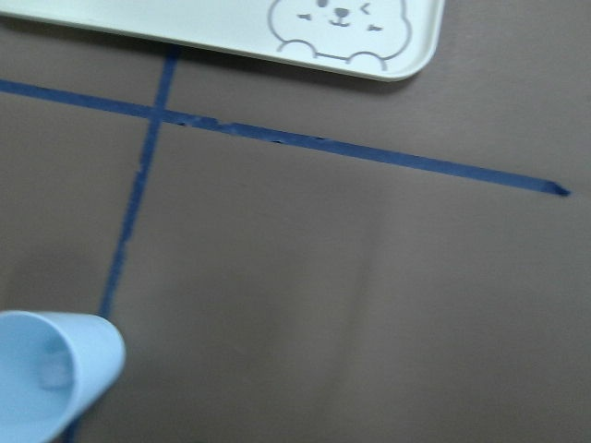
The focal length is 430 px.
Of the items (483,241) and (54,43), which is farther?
(54,43)

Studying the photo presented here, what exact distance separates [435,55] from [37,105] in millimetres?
317

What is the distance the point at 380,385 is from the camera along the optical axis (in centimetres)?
30.9

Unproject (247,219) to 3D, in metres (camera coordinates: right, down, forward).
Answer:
(-0.037, -0.001, 0.324)

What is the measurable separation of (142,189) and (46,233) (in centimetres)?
8.0

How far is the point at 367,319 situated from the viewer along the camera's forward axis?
1.032ft

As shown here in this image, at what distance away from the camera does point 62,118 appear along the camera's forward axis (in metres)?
0.336

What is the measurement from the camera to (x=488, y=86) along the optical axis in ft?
1.089

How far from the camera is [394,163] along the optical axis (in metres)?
0.327

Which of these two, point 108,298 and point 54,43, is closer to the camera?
point 108,298

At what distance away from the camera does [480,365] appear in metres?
0.309

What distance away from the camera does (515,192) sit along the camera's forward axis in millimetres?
323

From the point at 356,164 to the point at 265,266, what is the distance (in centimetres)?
10.4

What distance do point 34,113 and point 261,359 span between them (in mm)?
261

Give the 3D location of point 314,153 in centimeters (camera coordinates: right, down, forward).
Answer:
(1.4, -5.1, 32.9)

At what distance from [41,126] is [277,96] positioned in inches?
7.40

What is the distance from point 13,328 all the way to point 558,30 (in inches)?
17.41

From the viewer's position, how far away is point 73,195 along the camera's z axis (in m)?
0.329

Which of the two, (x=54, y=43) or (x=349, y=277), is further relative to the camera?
(x=54, y=43)

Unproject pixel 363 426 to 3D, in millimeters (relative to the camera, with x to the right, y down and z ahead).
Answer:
(48, 148, 306)

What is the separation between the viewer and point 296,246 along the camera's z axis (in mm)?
321
